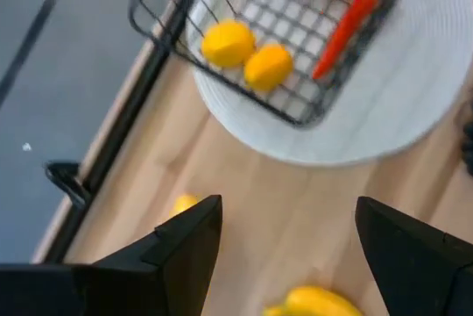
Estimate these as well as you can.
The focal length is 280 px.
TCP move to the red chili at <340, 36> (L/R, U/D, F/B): 79 mm right, then 81 mm up, then 296 mm forward
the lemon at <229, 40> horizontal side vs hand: Left
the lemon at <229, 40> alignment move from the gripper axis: 61 mm left, then 75 mm up
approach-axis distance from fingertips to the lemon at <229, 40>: 283 mm
